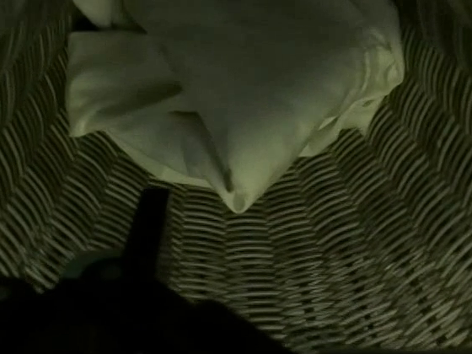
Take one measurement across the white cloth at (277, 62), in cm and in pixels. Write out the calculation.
Actual size ≈ 19.0 cm
Edges: (66, 95), (401, 43)
Size in the image = √((401 − 66)² + (95 − 43)²) = 339 px
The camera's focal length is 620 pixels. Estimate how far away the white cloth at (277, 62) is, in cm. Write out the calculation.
Depth = focal length × actual size ÷ size in the image = 620 × 19.0 ÷ 339 = 34.7 cm
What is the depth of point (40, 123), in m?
0.331
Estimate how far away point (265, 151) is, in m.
0.325
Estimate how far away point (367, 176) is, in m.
0.381
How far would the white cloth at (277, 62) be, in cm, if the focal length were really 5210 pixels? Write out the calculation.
Depth = focal length × actual size ÷ size in the image = 5210 × 19.0 ÷ 339 = 292.0 cm
